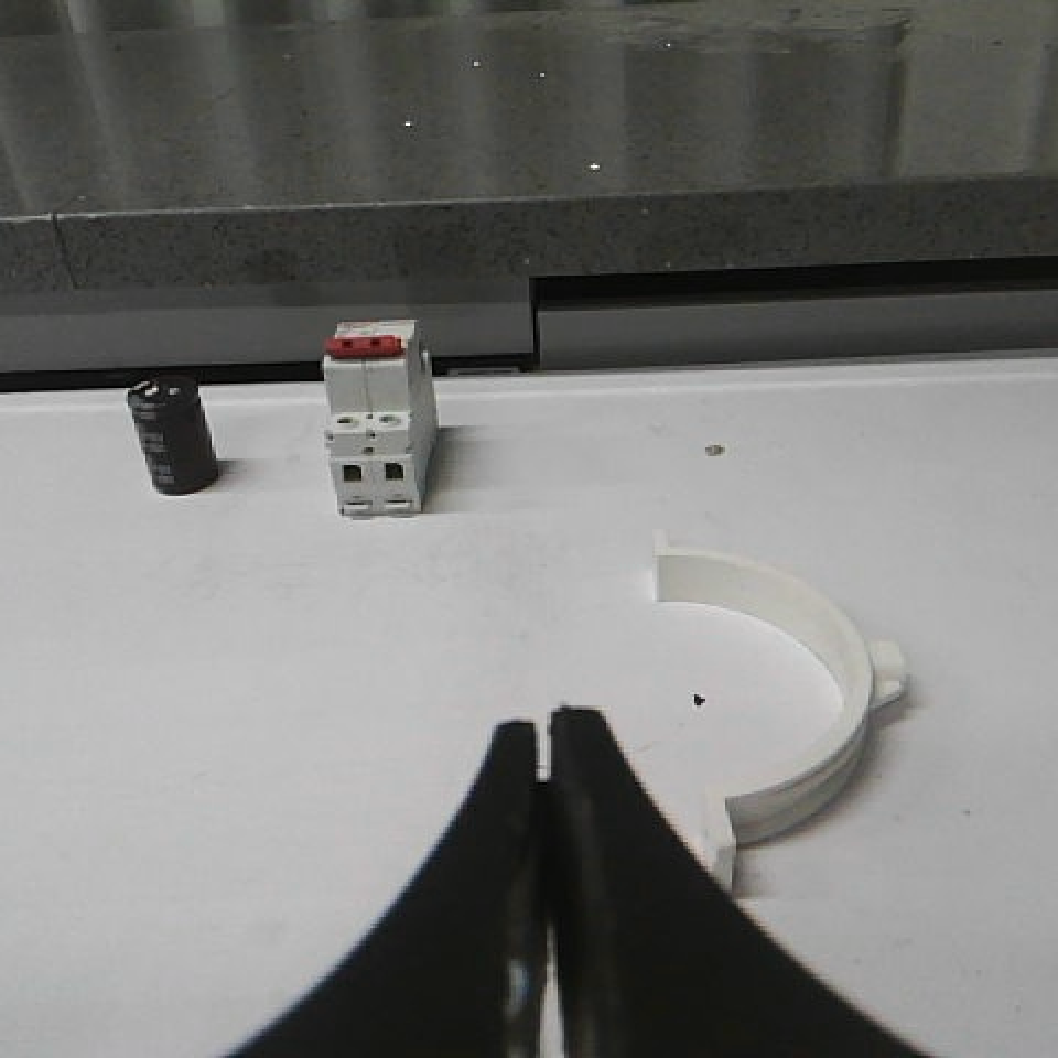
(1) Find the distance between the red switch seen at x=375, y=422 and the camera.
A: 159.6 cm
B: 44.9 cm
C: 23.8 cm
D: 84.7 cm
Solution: B
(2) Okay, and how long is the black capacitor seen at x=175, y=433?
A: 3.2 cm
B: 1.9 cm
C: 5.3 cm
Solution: C
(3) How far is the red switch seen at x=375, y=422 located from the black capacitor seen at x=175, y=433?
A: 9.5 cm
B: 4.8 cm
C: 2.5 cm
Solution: A
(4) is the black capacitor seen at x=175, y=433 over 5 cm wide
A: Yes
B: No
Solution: B
